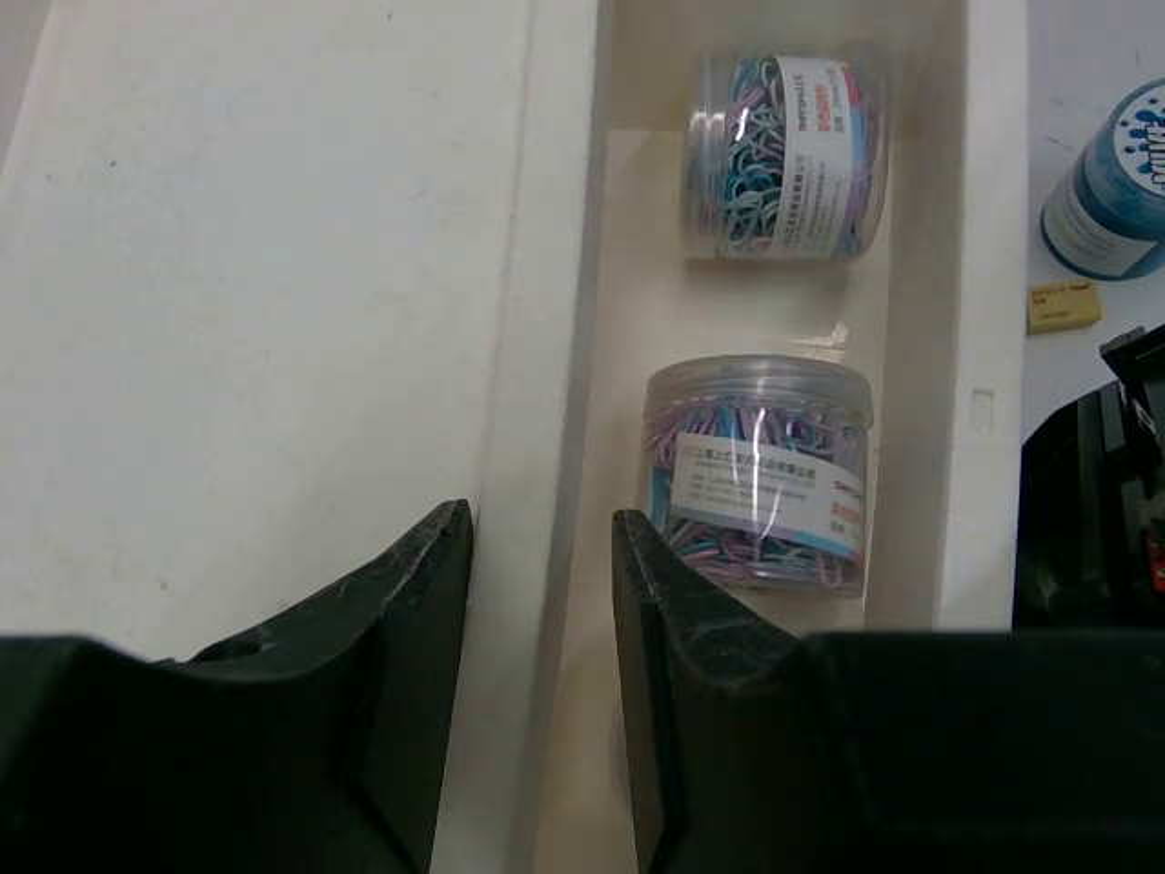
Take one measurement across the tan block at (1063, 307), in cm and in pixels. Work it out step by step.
Real span ≈ 2.4 cm
Edges: (1060, 283), (1066, 330)
Span in the image = √((1066 − 1060)² + (330 − 283)²) = 47 px
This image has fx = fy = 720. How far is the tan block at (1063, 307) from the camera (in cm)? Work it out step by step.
Depth = focal length × real span / span in the image = 720 × 2.4 / 47 = 36.8 cm
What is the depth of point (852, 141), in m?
0.189
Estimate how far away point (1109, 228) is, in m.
0.327
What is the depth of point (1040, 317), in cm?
35.5
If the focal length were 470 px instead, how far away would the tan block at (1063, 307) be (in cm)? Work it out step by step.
Depth = focal length × real span / span in the image = 470 × 2.4 / 47 = 24.0 cm
